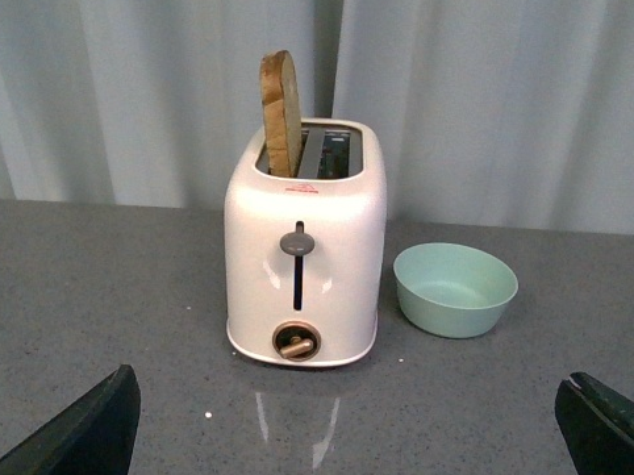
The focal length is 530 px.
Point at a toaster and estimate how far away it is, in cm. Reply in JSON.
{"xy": [304, 236], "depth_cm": 36.1}
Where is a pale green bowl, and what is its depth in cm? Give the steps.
Pixel: (457, 288)
Edge pixels: (397, 290), (516, 290)
Span in the image = 516 - 397 = 119 px
Real span: about 11.5 cm
Distance from the camera = focal length * real span / span in the image = 530 * 11.5 / 119 = 51.2 cm
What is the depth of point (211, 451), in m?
0.380
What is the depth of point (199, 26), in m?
0.622
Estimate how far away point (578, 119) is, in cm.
63.2
